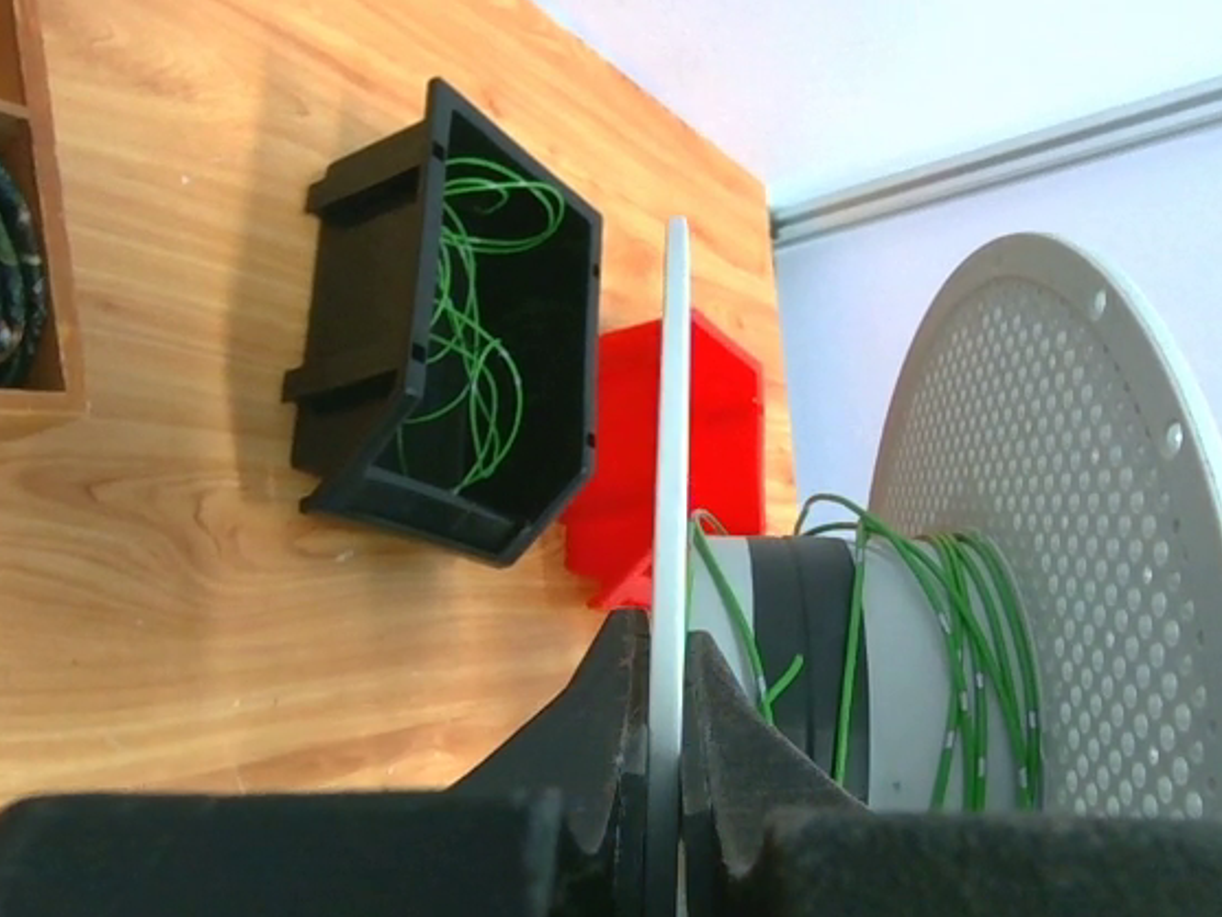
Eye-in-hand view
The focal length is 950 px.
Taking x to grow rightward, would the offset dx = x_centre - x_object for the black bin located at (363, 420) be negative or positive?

positive

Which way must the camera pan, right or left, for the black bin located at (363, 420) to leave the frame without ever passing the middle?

right

